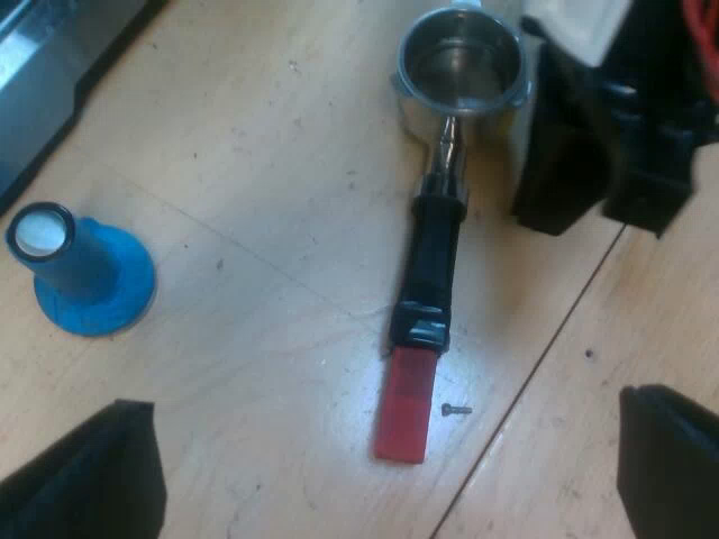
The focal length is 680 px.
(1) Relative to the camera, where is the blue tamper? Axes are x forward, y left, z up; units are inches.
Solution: (10.6, 4.3, 0.2)
